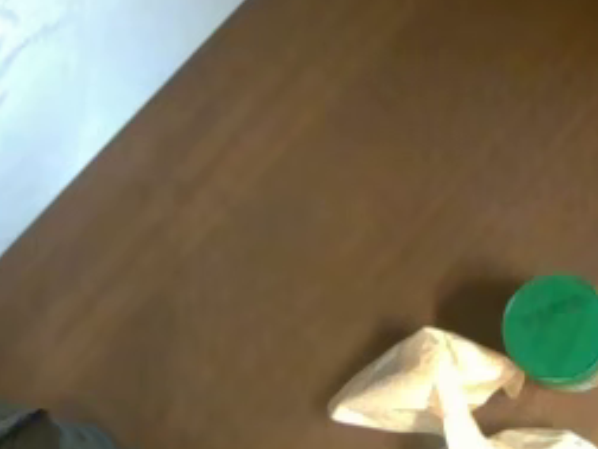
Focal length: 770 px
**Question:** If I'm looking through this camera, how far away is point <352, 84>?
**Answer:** 0.658 metres

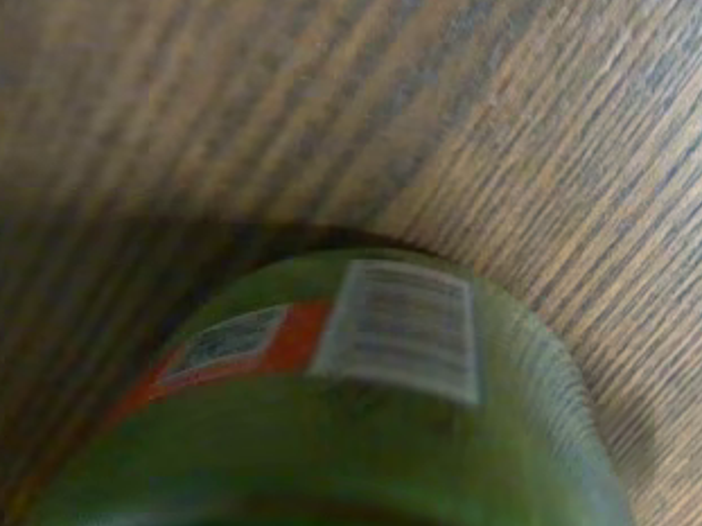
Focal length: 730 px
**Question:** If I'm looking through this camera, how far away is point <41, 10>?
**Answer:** 0.099 metres

